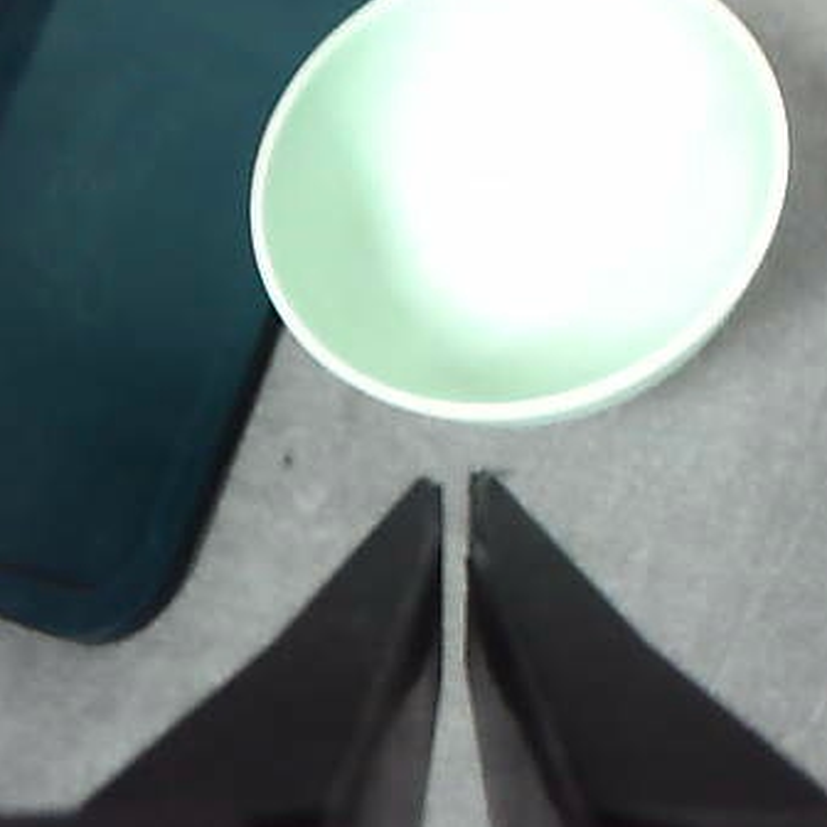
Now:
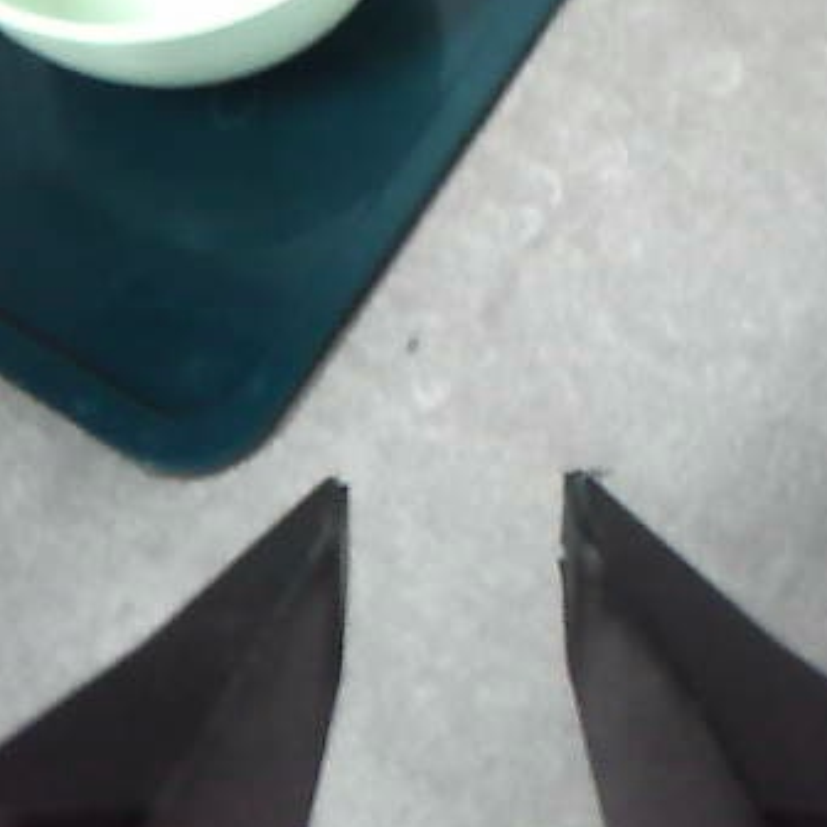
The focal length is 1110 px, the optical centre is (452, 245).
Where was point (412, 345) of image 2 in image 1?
[287, 461]
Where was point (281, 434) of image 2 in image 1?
[192, 575]
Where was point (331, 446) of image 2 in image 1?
[235, 573]
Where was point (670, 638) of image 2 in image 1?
on the gripper
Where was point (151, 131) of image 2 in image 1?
[31, 345]
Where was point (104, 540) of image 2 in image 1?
[61, 715]
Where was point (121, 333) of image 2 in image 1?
[38, 528]
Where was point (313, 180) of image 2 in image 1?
[173, 344]
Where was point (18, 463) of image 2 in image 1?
out of view
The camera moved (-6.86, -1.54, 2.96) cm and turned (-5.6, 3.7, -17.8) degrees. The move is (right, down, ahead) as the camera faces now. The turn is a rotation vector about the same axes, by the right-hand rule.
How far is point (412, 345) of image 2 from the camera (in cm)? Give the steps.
In image 1: (287, 461)
Lens distortion: small
With the camera's turn undone = (287, 461) rotated by (5.6, -3.7, 17.8) degrees = (175, 282)
Shift in x = 175 - 412 = -237 px
Pixels from centre = 175 - 452 = -277 px
Depth = (focal length * move right - pixels from centre * move ahead) / shift = (1110 * (-6.86) - (-277) * 2.96) / (-237) = (-7614.6 - (-819.92)) / (-237) = -6794.68 / (-237) = 28.7 cm
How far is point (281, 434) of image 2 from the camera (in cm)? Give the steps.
In image 1: (192, 575)
Lens distortion: small
With the camera's turn undone = (192, 575) rotated by (5.6, -3.7, 17.8) degrees = (50, 362)
Shift in x = 50 - 281 = -231 px
Pixels from centre = 50 - 452 = -402 px
Depth = (focal length * move right - pixels from centre * move ahead) / shift = (1110 * (-6.86) - (-402) * 2.96) / (-231) = (-7614.6 - (-1189.92)) / (-231) = -6424.68 / (-231) = 27.8 cm
